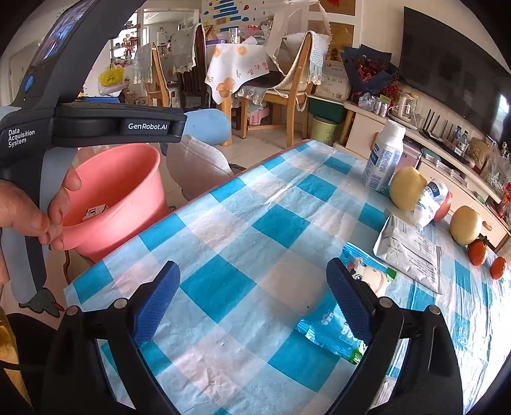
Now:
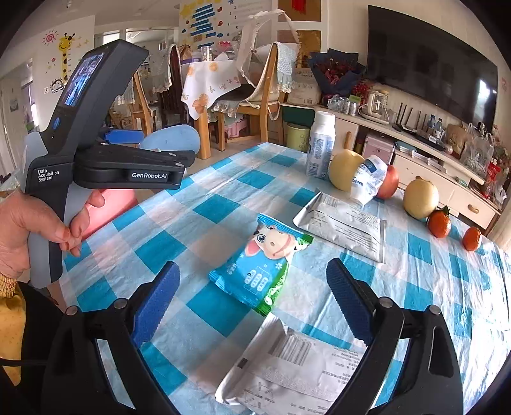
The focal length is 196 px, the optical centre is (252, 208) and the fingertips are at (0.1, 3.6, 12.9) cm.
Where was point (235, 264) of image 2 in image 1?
[333, 313]
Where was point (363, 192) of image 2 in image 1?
[424, 216]
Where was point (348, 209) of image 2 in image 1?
[415, 236]
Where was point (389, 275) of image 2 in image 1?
[444, 306]
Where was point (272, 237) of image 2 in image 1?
[368, 276]
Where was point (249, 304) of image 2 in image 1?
[343, 355]
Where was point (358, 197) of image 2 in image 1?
[420, 220]
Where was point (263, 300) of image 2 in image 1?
[357, 349]
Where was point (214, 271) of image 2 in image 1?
[302, 320]
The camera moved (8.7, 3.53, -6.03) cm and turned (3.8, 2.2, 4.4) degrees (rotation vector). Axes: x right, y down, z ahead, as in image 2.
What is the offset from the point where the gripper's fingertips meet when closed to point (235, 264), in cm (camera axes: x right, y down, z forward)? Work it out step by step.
Match in image 1: (333, 313)
Lens distortion: too large to triangulate
Depth by eye ≈ 19.5 cm
Right of the camera ≈ -1.7 cm
Down from the camera ≈ 5.8 cm
From the fingertips = (right, down, depth) − fingertips = (-1.7, 5.8, 19.5) − (0.1, 3.6, 12.9) = (-1.8, 2.2, 6.6) cm
Is that point where the fingertips would close? no
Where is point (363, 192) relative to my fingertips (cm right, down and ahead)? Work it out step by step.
Match in image 1: (424, 216)
Lens distortion: too large to triangulate
Depth by eye ≈ 30.4 cm
Right of the camera ≈ 19.4 cm
Down from the camera ≈ -2.7 cm
From the fingertips = (right, down, depth) − fingertips = (19.4, -2.7, 30.4) − (0.1, 3.6, 12.9) = (19.3, -6.3, 17.5) cm
Is that point where the fingertips would close? no
